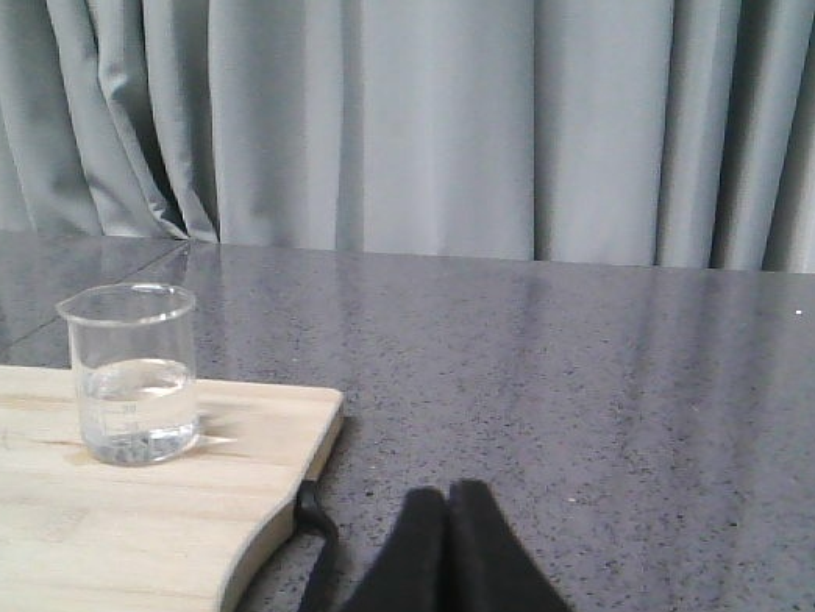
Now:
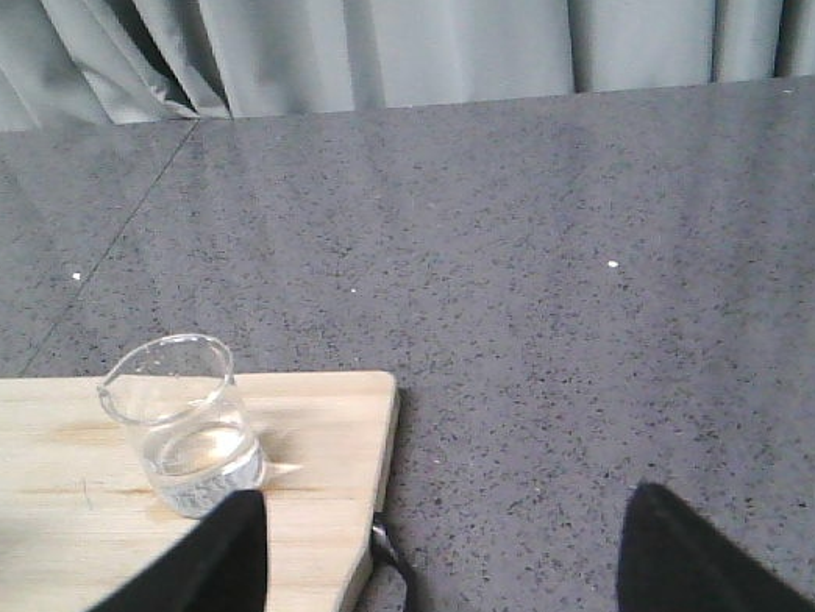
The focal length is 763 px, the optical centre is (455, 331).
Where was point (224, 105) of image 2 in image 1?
[214, 231]
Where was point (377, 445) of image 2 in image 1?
[316, 433]
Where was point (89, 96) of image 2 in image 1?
[90, 208]
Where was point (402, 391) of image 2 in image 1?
[346, 416]
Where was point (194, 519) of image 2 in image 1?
[114, 464]
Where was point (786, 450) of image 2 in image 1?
[717, 487]
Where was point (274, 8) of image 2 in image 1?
[278, 154]
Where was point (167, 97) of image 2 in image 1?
[164, 216]
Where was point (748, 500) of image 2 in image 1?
[680, 517]
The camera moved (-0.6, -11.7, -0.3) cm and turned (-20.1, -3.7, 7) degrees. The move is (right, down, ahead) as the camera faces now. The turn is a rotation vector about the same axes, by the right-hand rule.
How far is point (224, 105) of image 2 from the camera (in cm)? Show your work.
In image 1: (214, 231)
Lens distortion: small
With the camera's turn undone = (214, 231) rotated by (20.1, 3.7, -7) degrees = (216, -30)
Parallax in y = -30 - 105 = -135 px
Pixels from centre = -30 - 331 = -361 px
Depth = (focal length * move down - pixels from centre * move ahead) / parallax = (763 * (-11.7) - (-361) * (-0.3)) / (-135) = (-8927.1 - 108.3) / (-135) = -9035.4 / (-135) = 66.9 cm
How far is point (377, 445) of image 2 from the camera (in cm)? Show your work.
In image 1: (316, 433)
Lens distortion: small
With the camera's turn undone = (316, 433) rotated by (20.1, 3.7, -7) degrees = (362, 176)
Parallax in y = 176 - 445 = -269 px
Pixels from centre = 176 - 331 = -155 px
Depth = (focal length * move down - pixels from centre * move ahead) / parallax = (763 * (-11.7) - (-155) * (-0.3)) / (-269) = (-8927.1 - 46.5) / (-269) = -8973.6 / (-269) = 33.4 cm
